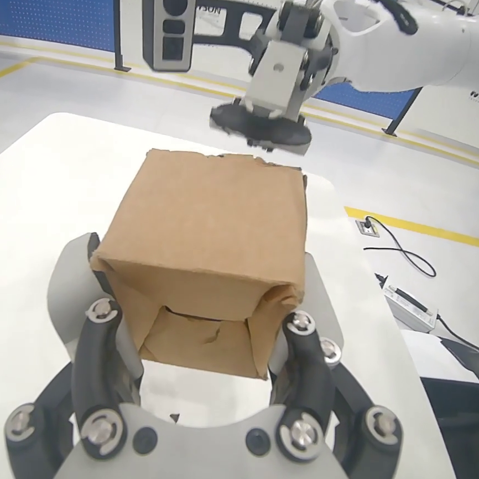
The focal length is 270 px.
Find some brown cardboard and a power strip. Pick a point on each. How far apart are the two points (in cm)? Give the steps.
Brown cardboard: at (201, 250), depth ≈ 8.8 cm
Power strip: at (407, 310), depth ≈ 108.5 cm
Gap in the image plane ≈ 89.4 cm
Depth gap = 108.5 − 8.8 = 99.7 cm
Distance = √(gap in the image plane² + depth gap²) = √(89.4² + 99.7²) = 133.9 cm
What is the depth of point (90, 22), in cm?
232.8
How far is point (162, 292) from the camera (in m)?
0.097
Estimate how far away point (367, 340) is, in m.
0.314
